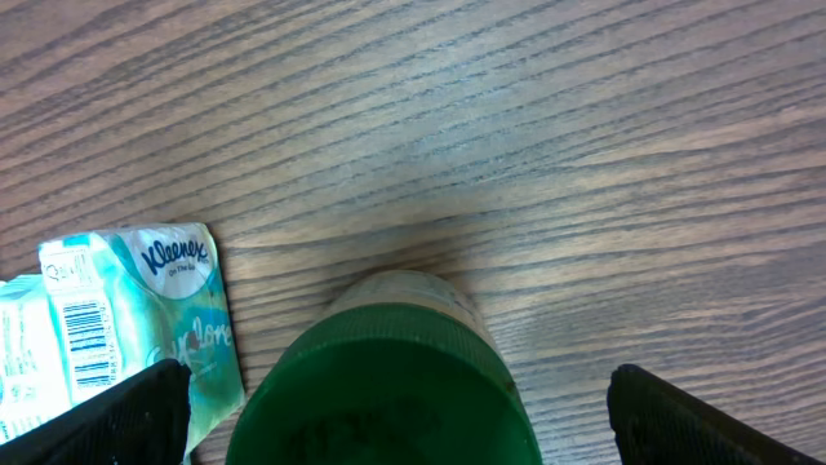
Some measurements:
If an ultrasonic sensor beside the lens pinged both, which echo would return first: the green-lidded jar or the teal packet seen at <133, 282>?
The green-lidded jar
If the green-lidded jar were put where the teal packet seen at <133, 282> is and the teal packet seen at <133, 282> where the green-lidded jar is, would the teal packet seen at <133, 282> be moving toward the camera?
Yes
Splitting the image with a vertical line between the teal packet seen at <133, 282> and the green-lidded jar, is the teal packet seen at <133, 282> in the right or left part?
Left
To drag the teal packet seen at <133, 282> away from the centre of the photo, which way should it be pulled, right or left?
Left
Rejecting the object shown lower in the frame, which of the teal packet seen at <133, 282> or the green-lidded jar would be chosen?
The teal packet
